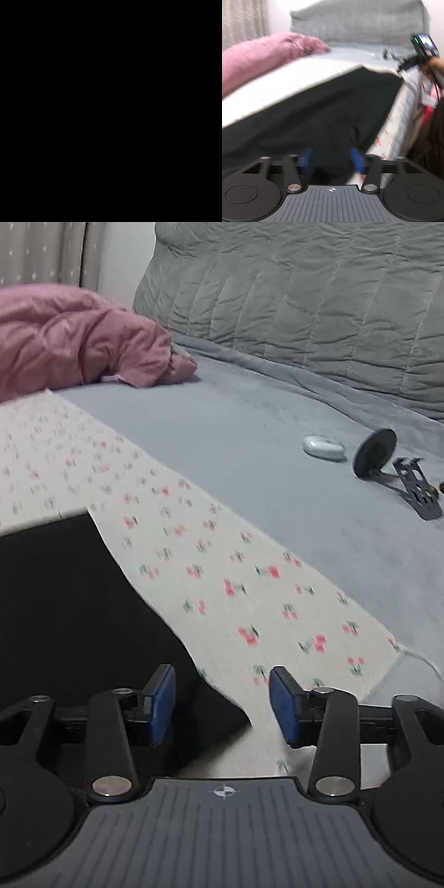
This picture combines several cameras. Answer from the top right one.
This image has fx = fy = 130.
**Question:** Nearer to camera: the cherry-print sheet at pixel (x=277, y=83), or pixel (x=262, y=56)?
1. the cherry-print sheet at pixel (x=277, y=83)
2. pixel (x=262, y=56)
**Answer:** 1.

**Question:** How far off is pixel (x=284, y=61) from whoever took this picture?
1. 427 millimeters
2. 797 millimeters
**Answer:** 2.

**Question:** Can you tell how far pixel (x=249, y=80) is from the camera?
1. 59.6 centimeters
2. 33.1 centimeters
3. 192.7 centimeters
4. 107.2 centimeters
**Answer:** 1.

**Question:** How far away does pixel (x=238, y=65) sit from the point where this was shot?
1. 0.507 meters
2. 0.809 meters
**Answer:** 1.

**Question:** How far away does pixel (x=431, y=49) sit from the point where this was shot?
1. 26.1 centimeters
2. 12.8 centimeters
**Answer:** 1.

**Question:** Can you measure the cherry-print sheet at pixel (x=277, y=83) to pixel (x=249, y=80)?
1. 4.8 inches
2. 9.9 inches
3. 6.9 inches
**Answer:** 2.

